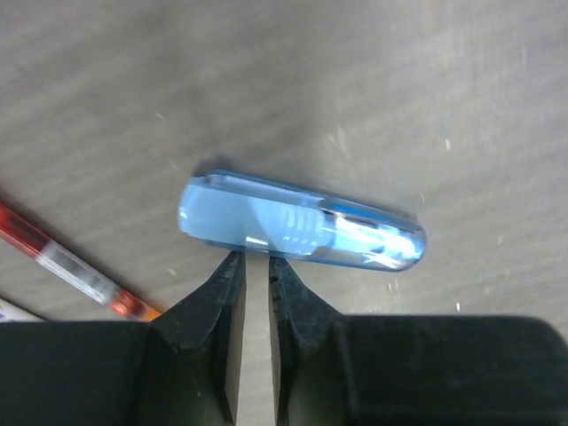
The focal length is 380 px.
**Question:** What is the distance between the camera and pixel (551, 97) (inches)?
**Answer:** 4.9

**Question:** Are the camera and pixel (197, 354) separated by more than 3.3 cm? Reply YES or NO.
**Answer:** YES

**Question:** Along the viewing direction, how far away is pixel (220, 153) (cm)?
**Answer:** 13.0

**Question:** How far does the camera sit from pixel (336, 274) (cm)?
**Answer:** 15.9

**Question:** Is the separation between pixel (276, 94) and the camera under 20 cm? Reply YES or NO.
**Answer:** YES

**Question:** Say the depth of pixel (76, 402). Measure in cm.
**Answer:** 2.9

